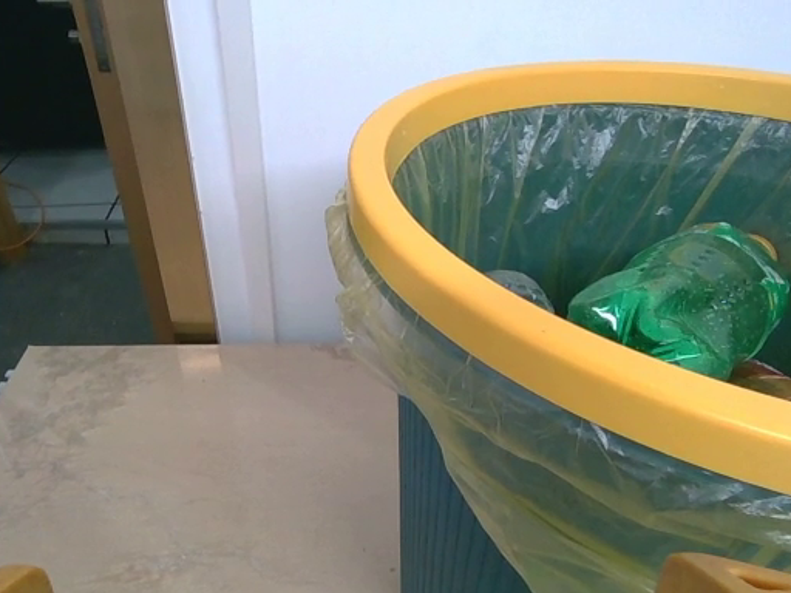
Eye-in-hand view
Prompt: Should the gripper move right or left so that it ends up farther from the dimpled green bottle seen at (699, 300)?
Response: Left

Prompt: Left or right: which lateral move takes the gripper toward the bin seen at (600, 459)?
Response: Right

Prompt: Answer farther or closer: relative to the camera, which way must the dimpled green bottle seen at (699, 300) move to reach the bin seen at (600, 459)?
Response: Closer

